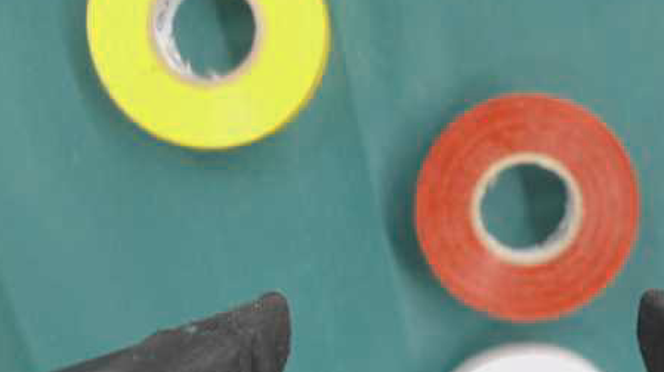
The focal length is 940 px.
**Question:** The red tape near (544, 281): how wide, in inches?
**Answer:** Around 2.9 inches, I'd say.

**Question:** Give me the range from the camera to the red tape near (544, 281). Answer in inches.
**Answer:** I'd say 12.4 inches.

